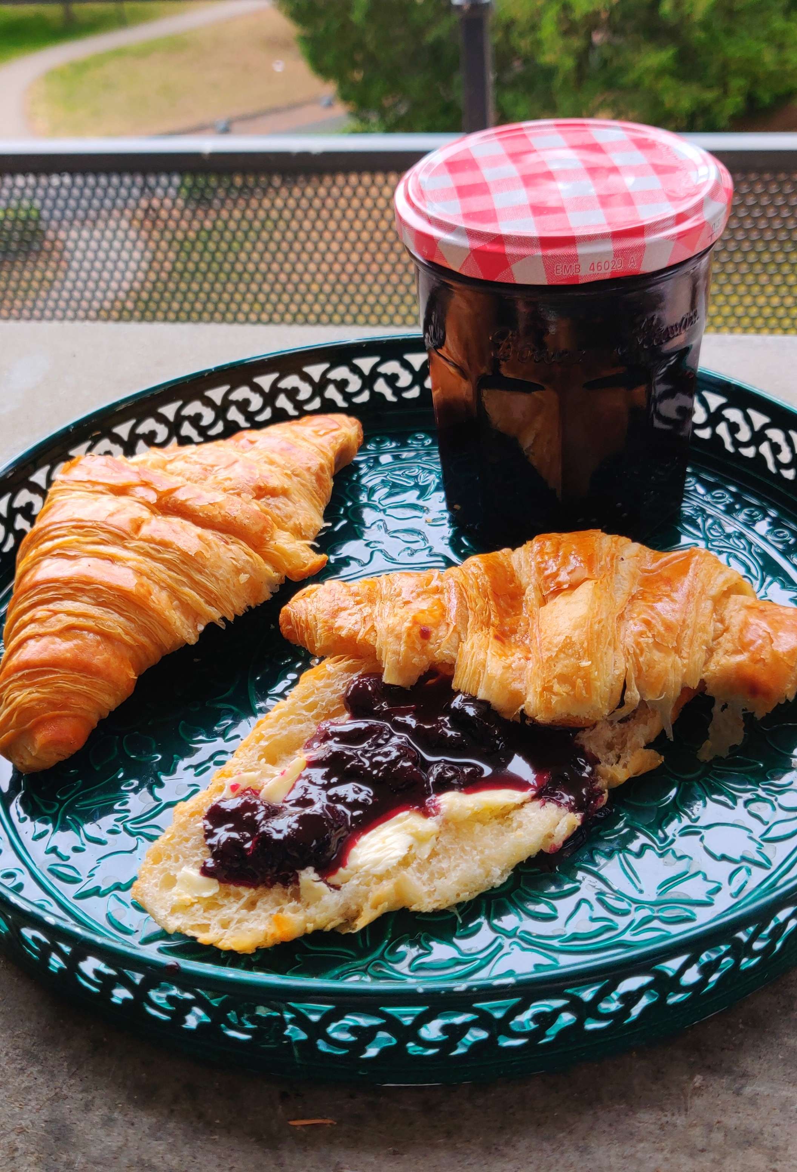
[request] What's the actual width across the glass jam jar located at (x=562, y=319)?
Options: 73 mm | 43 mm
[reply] 73 mm
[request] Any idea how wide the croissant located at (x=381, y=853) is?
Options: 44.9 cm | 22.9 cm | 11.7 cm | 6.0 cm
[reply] 6.0 cm
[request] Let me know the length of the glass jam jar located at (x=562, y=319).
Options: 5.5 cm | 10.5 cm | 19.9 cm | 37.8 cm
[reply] 10.5 cm
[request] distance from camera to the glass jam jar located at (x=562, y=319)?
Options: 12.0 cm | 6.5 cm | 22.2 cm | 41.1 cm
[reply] 41.1 cm
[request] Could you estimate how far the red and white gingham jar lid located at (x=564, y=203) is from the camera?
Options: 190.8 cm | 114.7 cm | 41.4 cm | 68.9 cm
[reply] 41.4 cm
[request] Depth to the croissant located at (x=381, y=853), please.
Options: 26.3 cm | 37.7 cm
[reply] 37.7 cm
